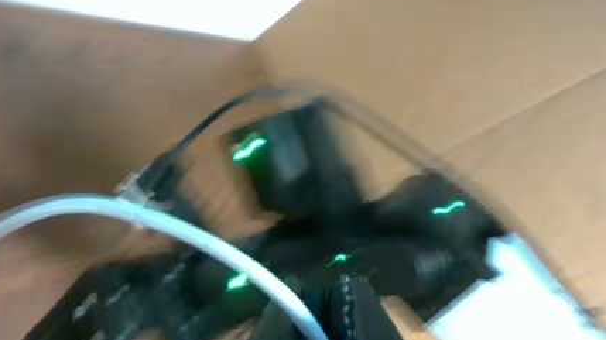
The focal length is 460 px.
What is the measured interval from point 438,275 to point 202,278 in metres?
0.150

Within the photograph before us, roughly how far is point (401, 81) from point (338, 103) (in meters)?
0.144

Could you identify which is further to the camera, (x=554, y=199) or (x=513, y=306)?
(x=554, y=199)

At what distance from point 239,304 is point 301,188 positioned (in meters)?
0.082

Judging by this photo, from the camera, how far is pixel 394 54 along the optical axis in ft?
2.816

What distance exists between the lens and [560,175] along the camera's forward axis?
29.55 inches

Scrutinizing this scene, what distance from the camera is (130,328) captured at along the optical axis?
271mm

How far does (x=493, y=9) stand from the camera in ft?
2.466

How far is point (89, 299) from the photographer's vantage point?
265 millimetres

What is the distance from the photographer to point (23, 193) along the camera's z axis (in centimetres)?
50.0

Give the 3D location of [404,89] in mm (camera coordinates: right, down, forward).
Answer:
(195, -154, 861)

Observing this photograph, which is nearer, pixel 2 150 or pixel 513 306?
pixel 513 306

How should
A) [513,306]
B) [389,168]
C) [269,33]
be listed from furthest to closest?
[269,33]
[389,168]
[513,306]

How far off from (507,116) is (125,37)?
2.138ft

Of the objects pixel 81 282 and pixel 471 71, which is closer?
pixel 81 282

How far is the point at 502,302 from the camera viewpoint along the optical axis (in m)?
0.237

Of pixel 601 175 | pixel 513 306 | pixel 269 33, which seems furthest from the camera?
pixel 269 33

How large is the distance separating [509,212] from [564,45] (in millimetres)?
298

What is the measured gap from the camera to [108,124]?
62.9 cm

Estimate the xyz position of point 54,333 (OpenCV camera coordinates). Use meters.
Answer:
(-0.144, 0.095, 0.278)

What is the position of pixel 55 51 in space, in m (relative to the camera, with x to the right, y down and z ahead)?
(-0.328, -0.158, 0.615)

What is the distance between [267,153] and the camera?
27.1cm

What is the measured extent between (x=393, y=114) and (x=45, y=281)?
63.1cm
